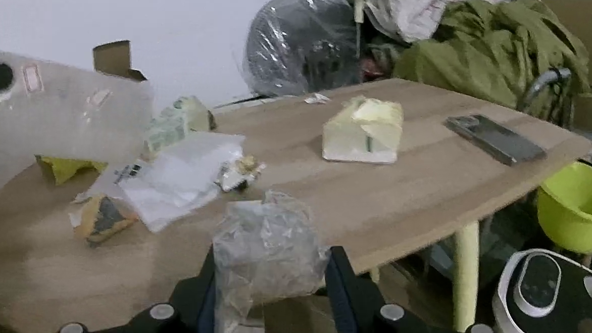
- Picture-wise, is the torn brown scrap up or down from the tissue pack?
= down
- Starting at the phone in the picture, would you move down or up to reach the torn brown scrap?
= down
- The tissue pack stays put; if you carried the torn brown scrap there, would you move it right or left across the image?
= right
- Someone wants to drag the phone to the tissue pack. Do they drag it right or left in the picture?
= left
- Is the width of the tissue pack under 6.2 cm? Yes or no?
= No.
